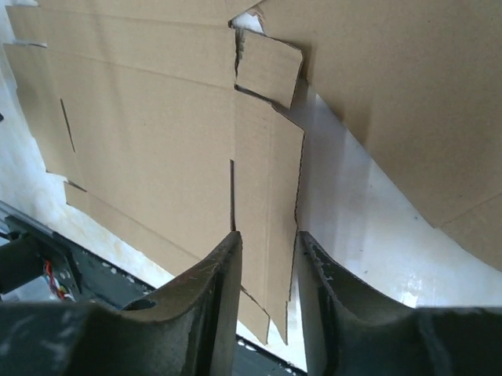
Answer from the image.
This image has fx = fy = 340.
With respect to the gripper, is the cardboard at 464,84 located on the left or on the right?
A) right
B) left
A
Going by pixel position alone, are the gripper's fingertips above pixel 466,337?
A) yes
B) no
A
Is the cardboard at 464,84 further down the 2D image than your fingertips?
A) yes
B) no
B
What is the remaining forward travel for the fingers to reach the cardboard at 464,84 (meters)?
0.022 m
